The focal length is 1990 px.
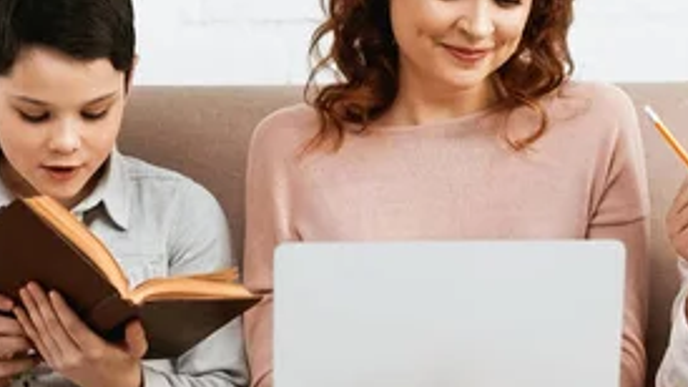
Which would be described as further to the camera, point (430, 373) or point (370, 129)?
point (370, 129)

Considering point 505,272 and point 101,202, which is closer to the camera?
point 505,272

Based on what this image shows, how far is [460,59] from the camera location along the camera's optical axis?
7.58 ft

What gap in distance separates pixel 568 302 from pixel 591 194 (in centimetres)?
48

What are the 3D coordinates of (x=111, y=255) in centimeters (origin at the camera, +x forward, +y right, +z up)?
(222, -26, -7)

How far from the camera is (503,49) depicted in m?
2.33

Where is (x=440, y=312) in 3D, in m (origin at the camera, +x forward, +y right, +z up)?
(1.91, 0.09, -0.11)

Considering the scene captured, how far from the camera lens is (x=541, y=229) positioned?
235cm

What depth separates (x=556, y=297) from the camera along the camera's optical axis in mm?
1915

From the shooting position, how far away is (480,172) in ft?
7.82

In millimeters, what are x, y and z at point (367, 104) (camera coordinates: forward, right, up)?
(2445, 29, 109)

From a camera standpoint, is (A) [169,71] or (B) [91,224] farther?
(A) [169,71]

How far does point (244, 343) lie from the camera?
241 centimetres

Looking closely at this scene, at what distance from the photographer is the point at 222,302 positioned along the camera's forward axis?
6.69 ft

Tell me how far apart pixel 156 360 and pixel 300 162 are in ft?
0.95

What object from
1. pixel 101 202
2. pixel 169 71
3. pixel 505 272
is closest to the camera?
pixel 505 272

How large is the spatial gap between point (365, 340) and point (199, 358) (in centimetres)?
49

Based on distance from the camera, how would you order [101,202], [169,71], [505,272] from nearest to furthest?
[505,272] < [101,202] < [169,71]

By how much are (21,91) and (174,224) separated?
0.26 metres

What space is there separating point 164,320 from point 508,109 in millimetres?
571

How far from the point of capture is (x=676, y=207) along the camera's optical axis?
2.19 m

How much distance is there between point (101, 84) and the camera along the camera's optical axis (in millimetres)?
2327

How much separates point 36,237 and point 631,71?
117 centimetres
